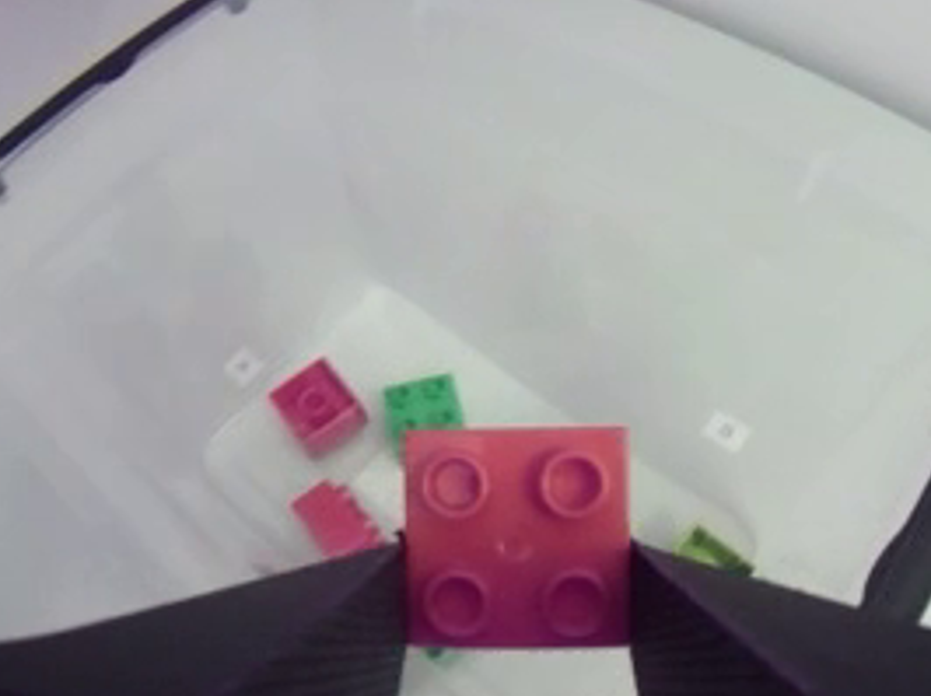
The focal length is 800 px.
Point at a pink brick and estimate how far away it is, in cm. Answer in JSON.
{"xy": [516, 494], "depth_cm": 10.3}
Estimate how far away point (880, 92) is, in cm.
47.2
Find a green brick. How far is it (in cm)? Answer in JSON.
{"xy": [414, 400], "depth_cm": 33.9}
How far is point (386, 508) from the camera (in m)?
0.336
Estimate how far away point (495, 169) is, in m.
0.280
